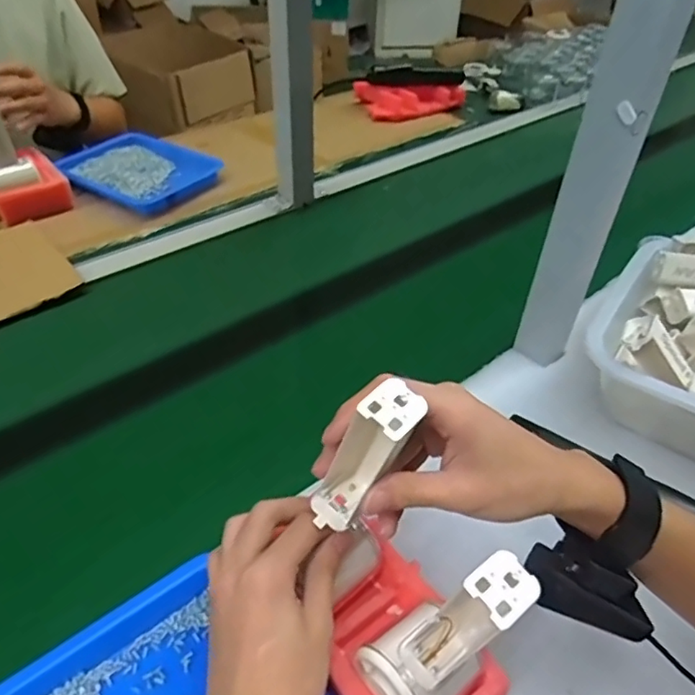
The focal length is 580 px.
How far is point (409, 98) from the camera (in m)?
1.125
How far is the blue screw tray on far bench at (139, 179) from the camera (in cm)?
91.1
